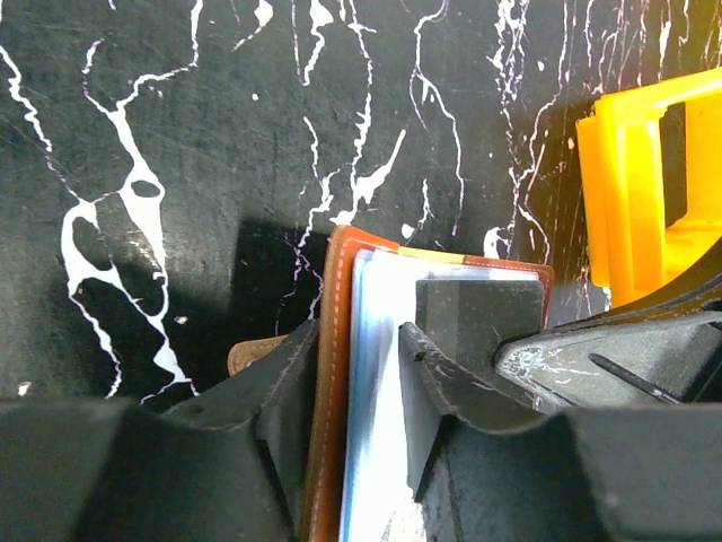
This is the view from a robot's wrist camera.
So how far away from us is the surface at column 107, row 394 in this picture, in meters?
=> 0.117
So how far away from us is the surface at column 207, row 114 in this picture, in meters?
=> 0.126
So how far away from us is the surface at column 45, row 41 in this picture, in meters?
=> 0.102
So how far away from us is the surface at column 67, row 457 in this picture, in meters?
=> 0.031
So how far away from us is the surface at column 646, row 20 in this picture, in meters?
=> 0.297
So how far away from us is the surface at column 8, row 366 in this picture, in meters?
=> 0.103
